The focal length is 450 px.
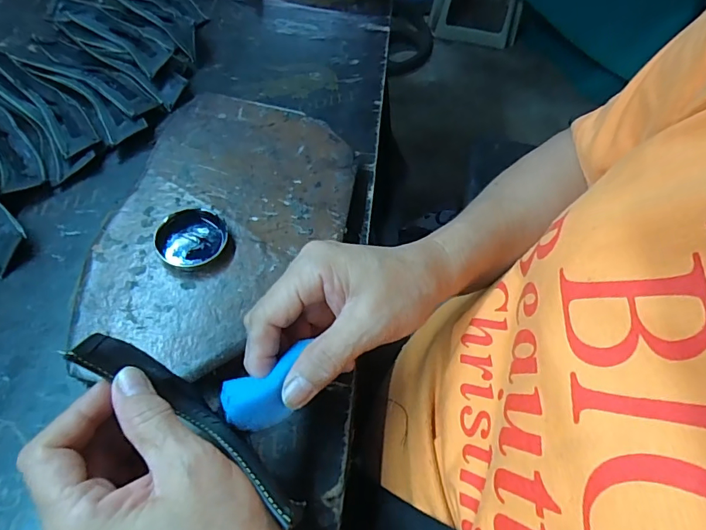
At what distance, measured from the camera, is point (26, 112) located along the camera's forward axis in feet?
1.30

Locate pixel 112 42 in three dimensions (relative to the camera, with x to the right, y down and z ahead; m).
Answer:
(-0.252, -0.233, 0.466)

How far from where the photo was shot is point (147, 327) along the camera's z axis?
0.966ft

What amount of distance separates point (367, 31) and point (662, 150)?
39.6cm

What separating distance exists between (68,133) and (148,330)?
22.1cm

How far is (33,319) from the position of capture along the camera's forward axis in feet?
1.02

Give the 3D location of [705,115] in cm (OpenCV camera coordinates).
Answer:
(14.6, -6.2, 18.9)

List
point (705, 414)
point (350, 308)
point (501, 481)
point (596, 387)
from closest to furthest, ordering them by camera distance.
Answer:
point (705, 414), point (596, 387), point (501, 481), point (350, 308)

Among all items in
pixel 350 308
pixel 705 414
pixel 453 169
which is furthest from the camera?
pixel 453 169

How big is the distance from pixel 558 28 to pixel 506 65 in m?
0.18

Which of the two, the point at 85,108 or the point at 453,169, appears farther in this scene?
the point at 453,169

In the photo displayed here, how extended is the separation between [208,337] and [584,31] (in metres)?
1.69

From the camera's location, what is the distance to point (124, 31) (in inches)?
18.69

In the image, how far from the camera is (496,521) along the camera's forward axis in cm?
19.7

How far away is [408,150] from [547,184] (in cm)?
112.1

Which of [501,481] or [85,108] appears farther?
[85,108]

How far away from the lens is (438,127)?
4.933 feet

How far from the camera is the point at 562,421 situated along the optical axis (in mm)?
184

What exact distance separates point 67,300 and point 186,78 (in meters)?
0.25

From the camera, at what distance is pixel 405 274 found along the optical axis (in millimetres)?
242

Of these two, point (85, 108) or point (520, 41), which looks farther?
point (520, 41)

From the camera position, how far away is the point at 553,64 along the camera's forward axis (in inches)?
60.84

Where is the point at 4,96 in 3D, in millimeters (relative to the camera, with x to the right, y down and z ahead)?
(-314, -152, 398)
